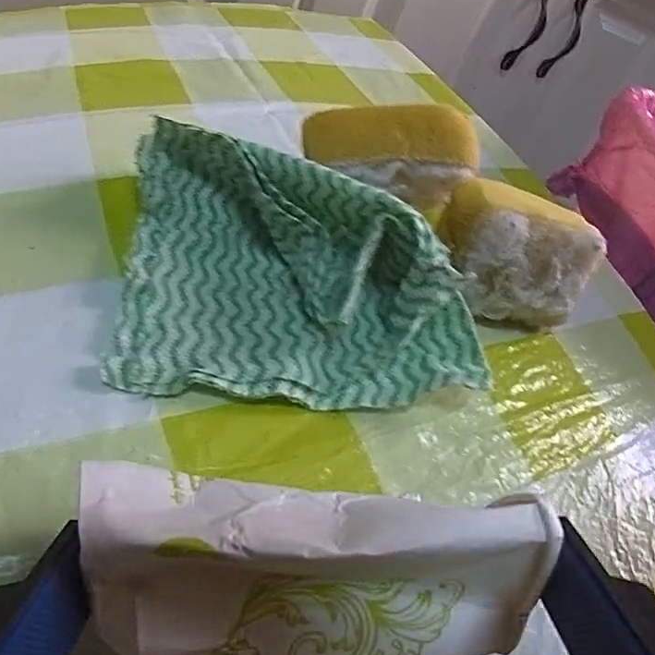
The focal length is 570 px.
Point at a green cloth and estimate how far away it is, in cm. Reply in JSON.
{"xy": [272, 275], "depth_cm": 19.3}
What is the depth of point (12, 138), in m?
0.21
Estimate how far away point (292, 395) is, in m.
0.17
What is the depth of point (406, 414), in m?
0.19
